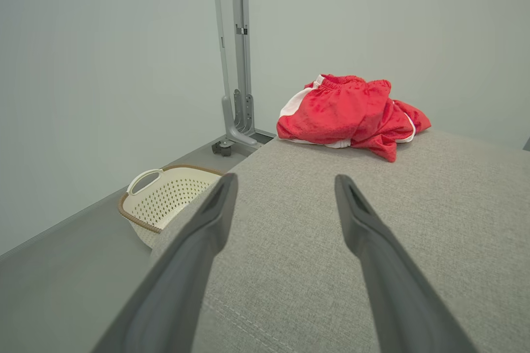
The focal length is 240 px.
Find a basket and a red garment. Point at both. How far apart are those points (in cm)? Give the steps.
Basket: at (171, 196), depth ≈ 73.5 cm
Red garment: at (352, 115), depth ≈ 34.5 cm
Difference in the image plane ≈ 46.6 cm
Depth difference = 73.5 − 34.5 = 39.0 cm
Distance = √(difference in the image plane² + depth difference²) = √(46.6² + 39.0²) = 60.8 cm
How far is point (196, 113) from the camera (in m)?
0.88
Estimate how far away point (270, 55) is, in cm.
92.8
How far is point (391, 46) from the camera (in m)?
0.71
